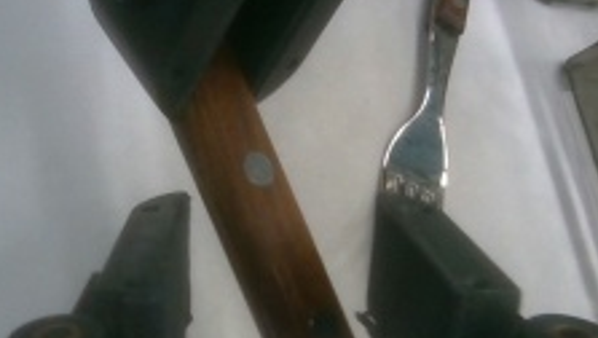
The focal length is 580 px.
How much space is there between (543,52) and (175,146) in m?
0.174

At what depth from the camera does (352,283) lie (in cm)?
16.5

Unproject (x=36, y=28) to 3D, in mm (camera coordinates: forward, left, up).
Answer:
(142, 66, 36)

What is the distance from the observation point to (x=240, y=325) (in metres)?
0.142

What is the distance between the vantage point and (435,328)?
79 millimetres

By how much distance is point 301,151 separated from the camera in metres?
0.172

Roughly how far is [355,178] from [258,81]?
82 mm

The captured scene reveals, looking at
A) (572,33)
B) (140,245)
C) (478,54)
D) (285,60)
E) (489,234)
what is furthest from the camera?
(572,33)

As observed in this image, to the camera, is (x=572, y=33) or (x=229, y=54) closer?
(x=229, y=54)

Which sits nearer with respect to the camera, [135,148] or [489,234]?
[135,148]

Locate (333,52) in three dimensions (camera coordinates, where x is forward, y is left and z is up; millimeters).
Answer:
(193, -11, 37)

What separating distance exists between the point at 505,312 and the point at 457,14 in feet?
0.542

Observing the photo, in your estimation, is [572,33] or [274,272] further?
[572,33]

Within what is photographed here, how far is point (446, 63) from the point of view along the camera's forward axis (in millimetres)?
218

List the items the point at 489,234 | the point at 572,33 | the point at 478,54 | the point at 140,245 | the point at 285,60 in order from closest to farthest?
1. the point at 140,245
2. the point at 285,60
3. the point at 489,234
4. the point at 478,54
5. the point at 572,33

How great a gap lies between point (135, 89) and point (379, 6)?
0.101m

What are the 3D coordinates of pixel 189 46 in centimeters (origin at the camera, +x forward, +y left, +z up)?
(8.1, 1.6, 1.7)

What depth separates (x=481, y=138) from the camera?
0.217m

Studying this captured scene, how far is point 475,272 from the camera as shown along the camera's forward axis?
0.078 metres

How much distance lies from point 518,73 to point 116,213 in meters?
0.174

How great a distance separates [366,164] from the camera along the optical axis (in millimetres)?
184

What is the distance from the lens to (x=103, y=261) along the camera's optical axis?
0.426 ft

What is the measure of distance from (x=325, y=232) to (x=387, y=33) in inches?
3.19
